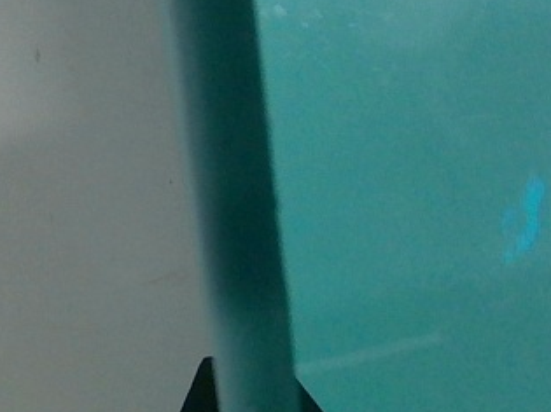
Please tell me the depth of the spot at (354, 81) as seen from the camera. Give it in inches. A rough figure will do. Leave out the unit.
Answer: 5
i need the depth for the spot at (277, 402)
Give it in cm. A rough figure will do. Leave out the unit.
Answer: 9
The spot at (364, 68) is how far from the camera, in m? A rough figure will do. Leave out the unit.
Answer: 0.14
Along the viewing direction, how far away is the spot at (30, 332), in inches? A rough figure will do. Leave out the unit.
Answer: 6
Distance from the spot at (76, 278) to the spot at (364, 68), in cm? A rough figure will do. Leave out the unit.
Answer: 7
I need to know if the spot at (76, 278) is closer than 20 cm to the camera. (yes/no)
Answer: Yes.
